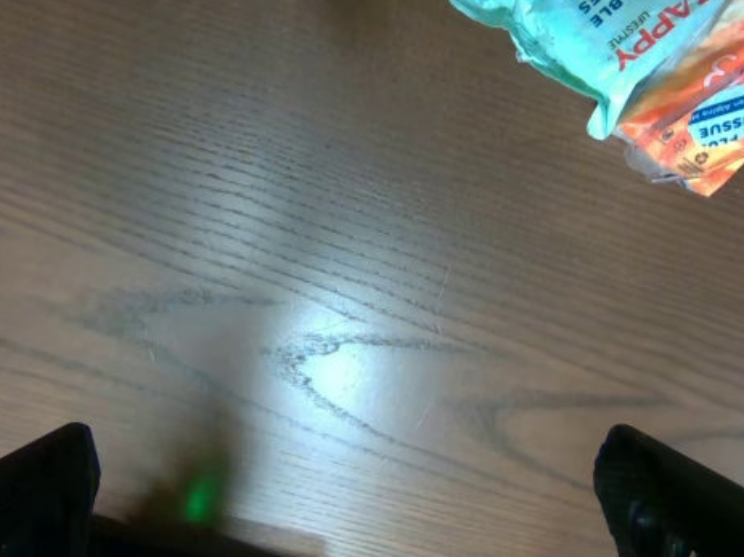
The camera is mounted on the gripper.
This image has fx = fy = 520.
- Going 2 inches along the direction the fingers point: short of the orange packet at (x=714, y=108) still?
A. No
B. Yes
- B.
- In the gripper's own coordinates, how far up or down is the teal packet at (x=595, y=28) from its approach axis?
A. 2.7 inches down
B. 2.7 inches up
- B.
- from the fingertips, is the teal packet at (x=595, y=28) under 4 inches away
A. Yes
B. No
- B.
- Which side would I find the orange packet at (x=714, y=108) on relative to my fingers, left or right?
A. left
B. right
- B.
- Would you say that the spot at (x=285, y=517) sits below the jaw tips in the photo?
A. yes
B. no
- A.
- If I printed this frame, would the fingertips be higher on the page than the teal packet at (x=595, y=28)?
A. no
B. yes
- A.
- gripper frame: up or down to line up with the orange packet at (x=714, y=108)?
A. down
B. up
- B.
